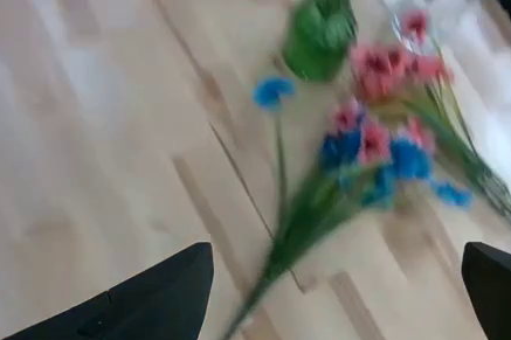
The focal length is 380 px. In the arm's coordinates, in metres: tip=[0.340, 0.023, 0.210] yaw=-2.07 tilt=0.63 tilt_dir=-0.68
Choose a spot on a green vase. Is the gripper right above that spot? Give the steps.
Green vase: at (322, 29)
Where the gripper would land: (289, 287)
Gap right in the picture ≈ 0.020 m
Gap up in the picture ≈ 0.207 m
Picture right, in the arm's axes = (cos(yaw), sin(yaw)) = (cos(-2.07), sin(-2.07)) = (-0.479, -0.878)
Picture up, in the arm's axes = (-sin(yaw), cos(yaw)) = (0.878, -0.479)
Move = gap right × picture right + gap up × picture up = 0.020 × (-0.479, -0.878) + 0.207 × (0.878, -0.479) = (0.172, -0.117) m
Goal = tip + move = (0.340, 0.023) + (0.172, -0.117) = (0.512, -0.094) m
Distance to move = √(0.172² + (-0.117)²) = 0.208 m
Lined up (within 0.02 m)? 0.208 ≥ 0.02, so no
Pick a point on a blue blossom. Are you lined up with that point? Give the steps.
Blue blossom: at (275, 88)
Where the gripper would land: (289, 287)
Gap right in the picture ≈ -0.017 m
Gap up in the picture ≈ 0.182 m
Picture right, in the arm's axes = (cos(yaw), sin(yaw)) = (cos(-2.07), sin(-2.07)) = (-0.479, -0.878)
Picture up, in the arm's axes = (-sin(yaw), cos(yaw)) = (0.878, -0.479)
Move = gap right × picture right + gap up × picture up = -0.017 × (-0.479, -0.878) + 0.182 × (0.878, -0.479) = (0.168, -0.072) m
Goal = tip + move = (0.340, 0.023) + (0.168, -0.072) = (0.508, -0.049) m
Distance to move = √(0.168² + (-0.072)²) = 0.183 m
Lined up (within 0.02 m)? 0.183 ≥ 0.02, so no
